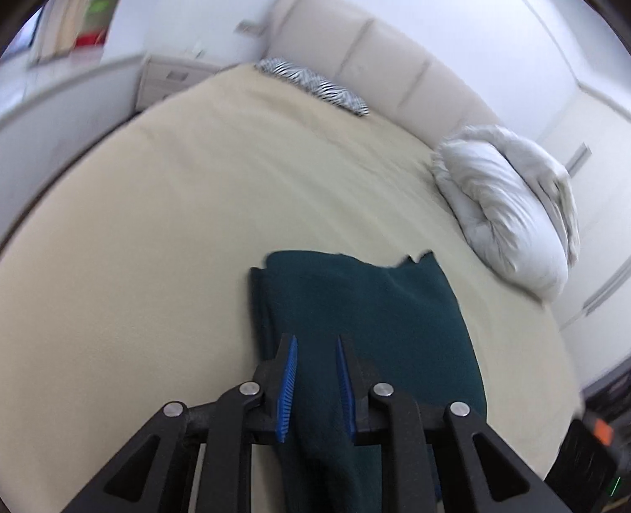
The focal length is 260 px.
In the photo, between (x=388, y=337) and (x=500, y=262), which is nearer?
(x=388, y=337)

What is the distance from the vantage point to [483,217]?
640 mm

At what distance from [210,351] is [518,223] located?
0.697 meters

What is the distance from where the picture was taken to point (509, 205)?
51.9cm

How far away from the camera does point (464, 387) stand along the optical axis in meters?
0.191

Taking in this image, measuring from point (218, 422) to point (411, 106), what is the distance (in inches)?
70.63

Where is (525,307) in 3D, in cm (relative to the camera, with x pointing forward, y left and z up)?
(58.3, -65.6, -14.8)

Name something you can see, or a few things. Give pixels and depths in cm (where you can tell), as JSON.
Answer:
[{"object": "padded headboard", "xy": [378, 56]}, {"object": "nightstand", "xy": [170, 75]}, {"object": "dark teal knitted garment", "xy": [369, 319], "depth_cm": 21.0}, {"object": "white bunched duvet", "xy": [511, 210], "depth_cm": 51.2}, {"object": "cream bed", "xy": [149, 235], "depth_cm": 18.4}, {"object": "zebra-print pillow", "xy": [315, 85], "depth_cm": 100.8}]

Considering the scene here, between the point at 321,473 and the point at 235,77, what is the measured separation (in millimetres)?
957

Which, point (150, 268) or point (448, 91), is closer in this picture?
point (150, 268)

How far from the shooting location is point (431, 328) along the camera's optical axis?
0.226 metres

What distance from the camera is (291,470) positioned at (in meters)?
0.116

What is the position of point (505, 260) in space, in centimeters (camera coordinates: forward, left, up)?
(53.2, -49.9, -0.2)

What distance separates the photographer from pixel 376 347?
19.4 centimetres

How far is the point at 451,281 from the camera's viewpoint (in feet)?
1.312

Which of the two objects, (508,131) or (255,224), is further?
(508,131)

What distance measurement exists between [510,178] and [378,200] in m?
0.474

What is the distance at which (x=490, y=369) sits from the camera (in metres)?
0.296
